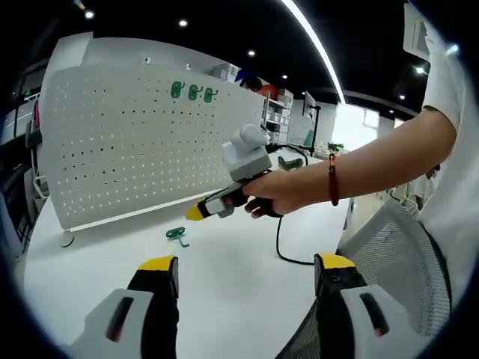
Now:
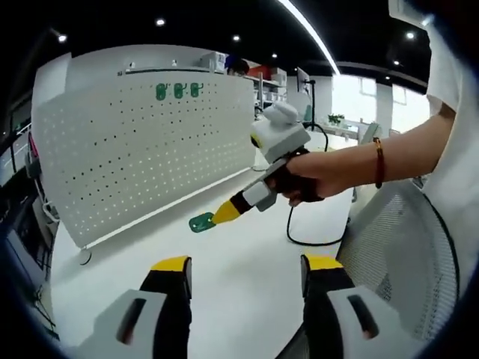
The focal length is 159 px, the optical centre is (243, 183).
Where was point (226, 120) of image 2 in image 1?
[232, 131]
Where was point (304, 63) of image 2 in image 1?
[312, 88]
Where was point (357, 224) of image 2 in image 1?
[348, 249]
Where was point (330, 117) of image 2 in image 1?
[329, 145]
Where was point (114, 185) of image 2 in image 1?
[111, 172]
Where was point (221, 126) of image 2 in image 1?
[226, 136]
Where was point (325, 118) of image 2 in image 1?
[324, 145]
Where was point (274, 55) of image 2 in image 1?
[284, 76]
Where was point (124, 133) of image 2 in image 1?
[132, 122]
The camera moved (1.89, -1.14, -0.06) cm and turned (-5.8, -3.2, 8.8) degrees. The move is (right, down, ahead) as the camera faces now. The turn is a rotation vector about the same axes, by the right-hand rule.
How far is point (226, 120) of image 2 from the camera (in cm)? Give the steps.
Same point in image 1: (232, 131)
Lens distortion: small
Without the rotation = (232, 131) rotated by (5.8, 3.2, -8.8) degrees = (231, 115)
Parallax in x = 231 - 226 = 5 px, too small to triangulate
Depth ≈ 49.6 cm
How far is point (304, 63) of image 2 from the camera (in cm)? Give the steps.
Same point in image 1: (312, 88)
Lens distortion: too large to triangulate
Depth ≈ 370.0 cm
